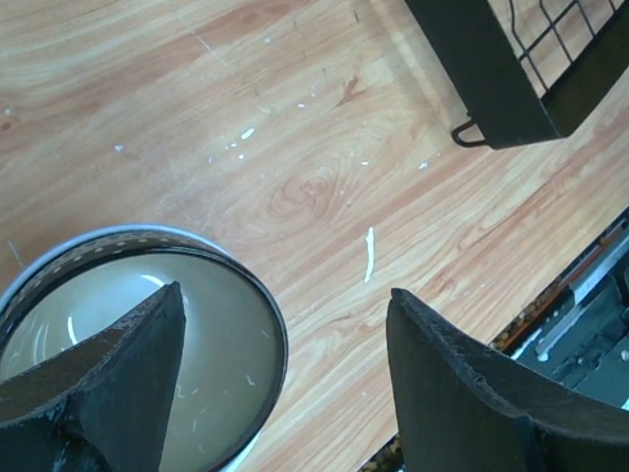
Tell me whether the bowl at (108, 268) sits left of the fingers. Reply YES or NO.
YES
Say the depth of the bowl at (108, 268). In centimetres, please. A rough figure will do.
about 19 cm
